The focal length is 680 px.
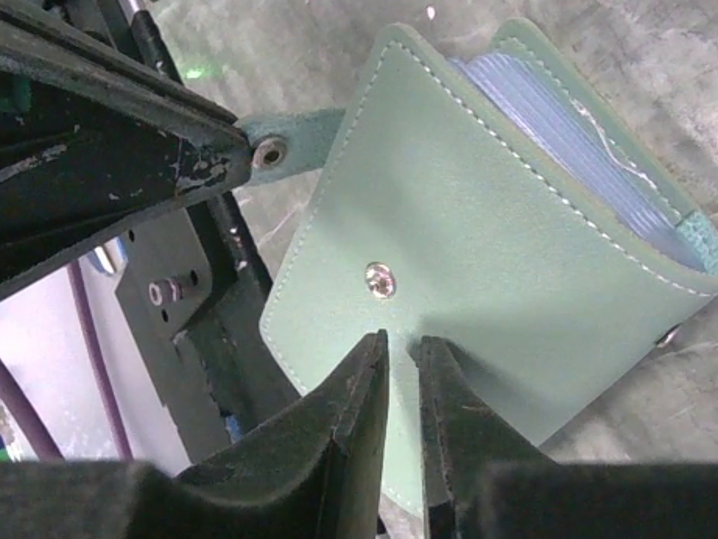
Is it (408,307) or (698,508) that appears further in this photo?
(408,307)

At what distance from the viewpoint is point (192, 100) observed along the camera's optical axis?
151mm

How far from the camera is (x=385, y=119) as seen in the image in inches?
5.35

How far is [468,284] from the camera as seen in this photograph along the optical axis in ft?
0.447

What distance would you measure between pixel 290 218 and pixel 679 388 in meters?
0.140

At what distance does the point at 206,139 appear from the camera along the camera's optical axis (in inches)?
5.92

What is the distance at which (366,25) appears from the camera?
0.184 metres

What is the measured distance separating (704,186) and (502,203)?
0.128 ft

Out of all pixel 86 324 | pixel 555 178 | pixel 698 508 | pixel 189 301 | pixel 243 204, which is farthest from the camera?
pixel 86 324

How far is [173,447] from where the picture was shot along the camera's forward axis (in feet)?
1.167

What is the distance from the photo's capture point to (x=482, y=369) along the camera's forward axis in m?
0.142

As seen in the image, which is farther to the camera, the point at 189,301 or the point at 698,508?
the point at 189,301

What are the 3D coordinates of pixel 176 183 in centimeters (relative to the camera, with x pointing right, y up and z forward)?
(-4.0, 1.9, 15.4)

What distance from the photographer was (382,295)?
15.4 cm

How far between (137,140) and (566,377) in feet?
0.326

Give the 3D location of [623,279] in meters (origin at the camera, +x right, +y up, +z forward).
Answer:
(0.047, -0.002, 0.115)

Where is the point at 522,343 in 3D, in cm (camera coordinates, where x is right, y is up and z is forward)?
(3.3, -1.5, 13.4)

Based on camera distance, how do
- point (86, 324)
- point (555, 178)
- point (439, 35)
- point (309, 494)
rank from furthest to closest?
point (86, 324), point (439, 35), point (555, 178), point (309, 494)

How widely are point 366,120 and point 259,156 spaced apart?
3.5 centimetres

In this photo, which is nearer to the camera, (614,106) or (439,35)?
(614,106)

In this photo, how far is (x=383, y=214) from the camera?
0.145 metres

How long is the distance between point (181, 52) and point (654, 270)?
212 mm

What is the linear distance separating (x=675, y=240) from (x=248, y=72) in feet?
0.529
